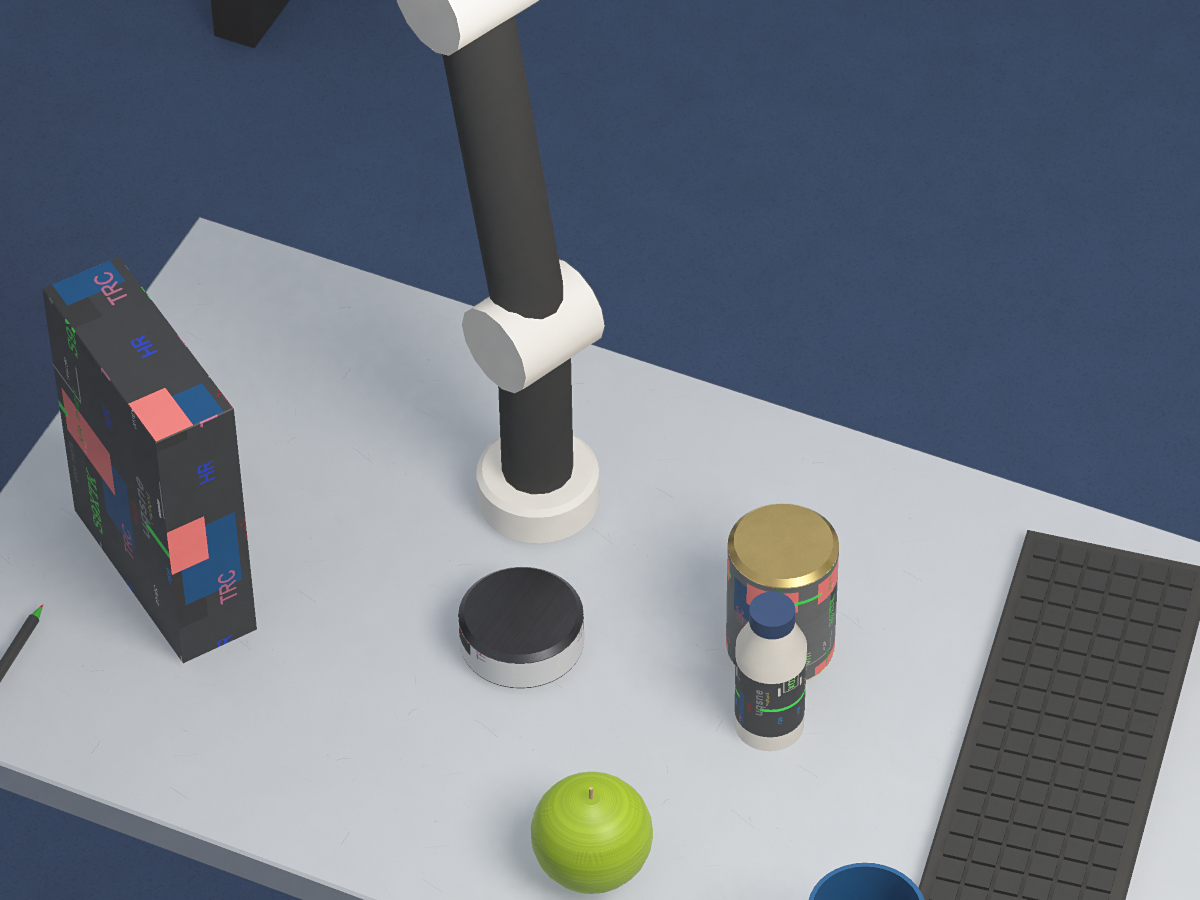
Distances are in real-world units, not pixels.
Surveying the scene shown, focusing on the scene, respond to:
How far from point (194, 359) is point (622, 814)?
40.9 centimetres

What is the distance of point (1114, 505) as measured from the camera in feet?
13.179

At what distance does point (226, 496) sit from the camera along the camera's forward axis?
298.6 centimetres

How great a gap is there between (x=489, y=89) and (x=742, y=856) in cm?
52.8

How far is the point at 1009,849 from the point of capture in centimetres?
294.6

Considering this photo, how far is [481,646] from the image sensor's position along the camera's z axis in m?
3.043

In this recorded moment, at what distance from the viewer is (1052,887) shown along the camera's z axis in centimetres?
292.9

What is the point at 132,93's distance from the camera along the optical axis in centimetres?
438.5

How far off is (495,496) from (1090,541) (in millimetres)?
414

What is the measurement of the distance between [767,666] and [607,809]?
14.9 cm

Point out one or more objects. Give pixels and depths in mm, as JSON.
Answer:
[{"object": "bottle", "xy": [770, 675], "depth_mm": 2964}, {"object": "can", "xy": [788, 567], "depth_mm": 2987}]

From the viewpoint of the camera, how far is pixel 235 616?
307.6cm

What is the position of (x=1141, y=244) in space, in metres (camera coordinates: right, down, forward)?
(0.506, -0.192, 4.234)

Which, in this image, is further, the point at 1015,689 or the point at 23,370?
the point at 23,370

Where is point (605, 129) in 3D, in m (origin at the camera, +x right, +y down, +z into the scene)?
(0.005, -0.307, 4.345)

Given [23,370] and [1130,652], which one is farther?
[23,370]

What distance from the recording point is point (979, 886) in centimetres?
292.7
